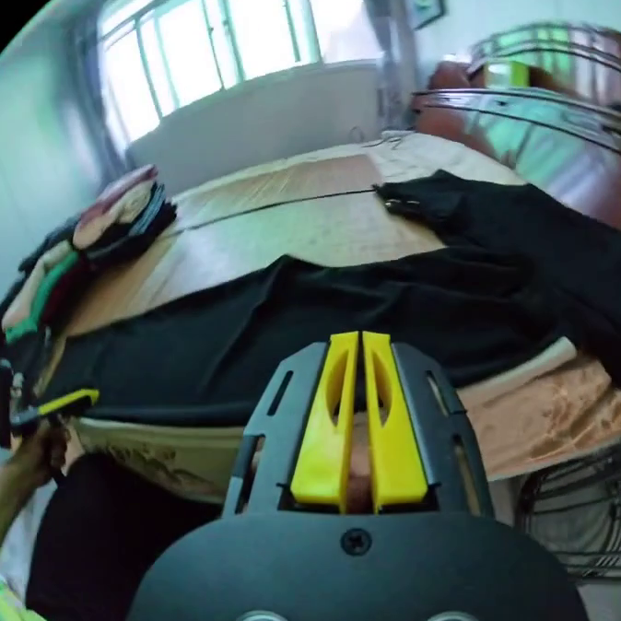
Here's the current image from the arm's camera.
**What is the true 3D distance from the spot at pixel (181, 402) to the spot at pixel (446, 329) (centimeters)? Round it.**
They're about 43 centimeters apart.

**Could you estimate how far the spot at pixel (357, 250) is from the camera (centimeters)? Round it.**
62 centimeters or so.

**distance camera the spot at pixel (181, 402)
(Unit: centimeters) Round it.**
About 38 centimeters from the camera.

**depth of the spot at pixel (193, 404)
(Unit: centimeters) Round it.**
Looks like 37 centimeters.

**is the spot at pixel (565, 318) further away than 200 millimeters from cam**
Yes.

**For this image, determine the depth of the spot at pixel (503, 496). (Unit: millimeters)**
Maybe 577 millimeters.

